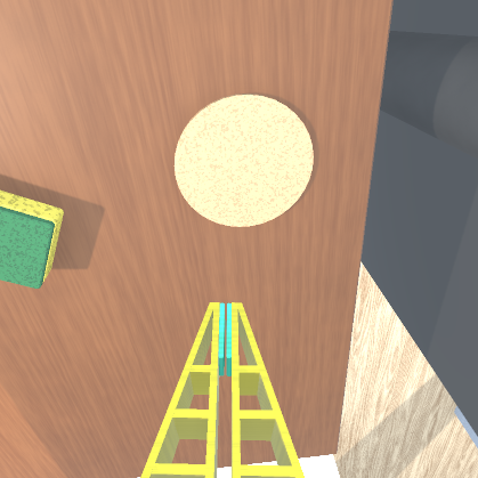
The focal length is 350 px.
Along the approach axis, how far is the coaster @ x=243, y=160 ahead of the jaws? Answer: 0.141 m.
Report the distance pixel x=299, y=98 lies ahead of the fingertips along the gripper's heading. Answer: 0.156 m.
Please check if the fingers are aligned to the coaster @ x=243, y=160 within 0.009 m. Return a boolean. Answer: False
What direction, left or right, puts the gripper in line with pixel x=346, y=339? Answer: Right.
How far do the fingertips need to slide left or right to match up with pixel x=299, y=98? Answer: Right: 0.049 m.
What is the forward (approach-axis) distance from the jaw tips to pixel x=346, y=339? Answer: 0.112 m.
